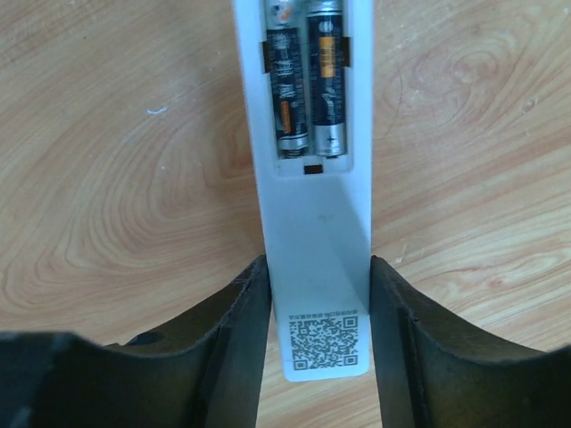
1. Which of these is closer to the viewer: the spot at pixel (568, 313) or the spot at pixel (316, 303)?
the spot at pixel (316, 303)
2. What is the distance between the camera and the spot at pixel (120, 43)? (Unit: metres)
0.12 metres
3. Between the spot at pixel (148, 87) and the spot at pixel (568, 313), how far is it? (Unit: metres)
0.20 metres
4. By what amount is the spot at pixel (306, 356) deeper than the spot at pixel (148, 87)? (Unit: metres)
0.02 metres
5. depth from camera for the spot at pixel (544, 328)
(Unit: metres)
0.17 metres
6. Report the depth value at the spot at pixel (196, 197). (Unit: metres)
0.14 metres
